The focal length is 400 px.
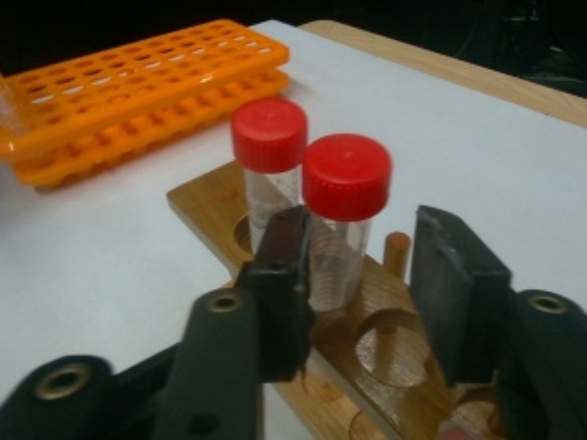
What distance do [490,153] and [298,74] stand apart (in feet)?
0.74

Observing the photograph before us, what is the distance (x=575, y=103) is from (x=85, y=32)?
3.036ft

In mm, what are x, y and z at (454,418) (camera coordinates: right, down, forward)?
(36, 45, 86)

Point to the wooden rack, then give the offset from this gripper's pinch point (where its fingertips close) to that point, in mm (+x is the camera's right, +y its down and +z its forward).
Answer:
[210, 208], offset (-48, -11, 40)

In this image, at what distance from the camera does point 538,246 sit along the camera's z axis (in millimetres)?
230

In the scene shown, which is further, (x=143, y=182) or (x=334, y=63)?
(x=334, y=63)

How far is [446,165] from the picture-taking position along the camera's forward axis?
0.964ft

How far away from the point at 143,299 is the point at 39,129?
15.1 cm

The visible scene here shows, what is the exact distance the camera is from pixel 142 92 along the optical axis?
12.65 inches

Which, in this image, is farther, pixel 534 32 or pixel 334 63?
pixel 534 32

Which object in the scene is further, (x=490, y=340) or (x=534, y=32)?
(x=534, y=32)

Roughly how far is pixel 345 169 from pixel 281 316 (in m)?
0.03

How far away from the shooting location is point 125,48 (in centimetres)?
39.0

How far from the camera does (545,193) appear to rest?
26.2cm

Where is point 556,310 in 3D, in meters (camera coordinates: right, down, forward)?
(0.044, 0.015, 0.063)

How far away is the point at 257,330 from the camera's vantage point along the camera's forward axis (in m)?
0.06

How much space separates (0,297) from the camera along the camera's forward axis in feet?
0.80

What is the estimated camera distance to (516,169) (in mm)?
283
